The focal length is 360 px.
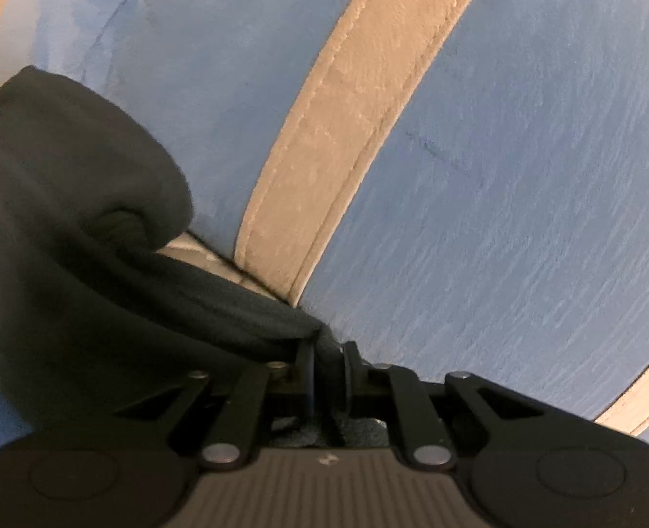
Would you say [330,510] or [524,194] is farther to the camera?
[524,194]

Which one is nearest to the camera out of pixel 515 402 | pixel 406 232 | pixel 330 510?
pixel 330 510

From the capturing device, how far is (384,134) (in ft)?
0.456

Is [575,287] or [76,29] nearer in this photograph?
[575,287]

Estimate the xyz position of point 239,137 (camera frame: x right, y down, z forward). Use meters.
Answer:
(-0.040, -0.060, 0.160)

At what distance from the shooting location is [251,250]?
0.595ft

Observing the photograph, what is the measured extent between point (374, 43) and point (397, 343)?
13.7 centimetres

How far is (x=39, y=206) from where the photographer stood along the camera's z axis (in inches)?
5.30

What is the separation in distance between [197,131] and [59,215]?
0.266ft

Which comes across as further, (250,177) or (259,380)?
(250,177)

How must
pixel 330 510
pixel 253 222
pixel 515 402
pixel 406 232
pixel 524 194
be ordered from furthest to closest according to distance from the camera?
pixel 253 222, pixel 406 232, pixel 524 194, pixel 515 402, pixel 330 510

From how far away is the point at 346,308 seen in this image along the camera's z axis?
173 mm

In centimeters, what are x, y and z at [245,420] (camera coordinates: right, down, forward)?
(-1.7, 3.3, 6.9)

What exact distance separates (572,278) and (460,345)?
61mm

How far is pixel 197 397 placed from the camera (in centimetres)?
7.9

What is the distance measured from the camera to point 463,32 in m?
0.116

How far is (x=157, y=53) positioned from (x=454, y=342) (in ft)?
0.713

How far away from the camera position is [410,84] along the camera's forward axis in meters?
0.129

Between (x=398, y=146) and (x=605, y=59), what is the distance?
10.5 cm

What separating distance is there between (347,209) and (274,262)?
0.048 meters

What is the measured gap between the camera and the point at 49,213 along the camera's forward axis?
0.446ft

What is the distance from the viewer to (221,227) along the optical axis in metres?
0.182

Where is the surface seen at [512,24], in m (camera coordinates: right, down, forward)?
(0.076, -0.097, 0.108)
